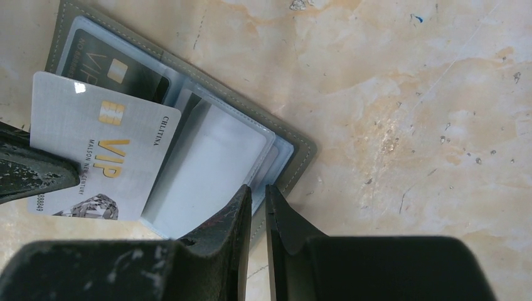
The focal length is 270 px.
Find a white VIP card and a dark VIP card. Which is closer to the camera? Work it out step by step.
White VIP card: pixel (108, 130), depth ≈ 12.2 cm
Dark VIP card: pixel (98, 66), depth ≈ 14.4 cm
Depths: 12.2 < 14.4
Closer to the camera: white VIP card
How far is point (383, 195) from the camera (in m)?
0.151
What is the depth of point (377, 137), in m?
0.144
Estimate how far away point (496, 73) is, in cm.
12.8
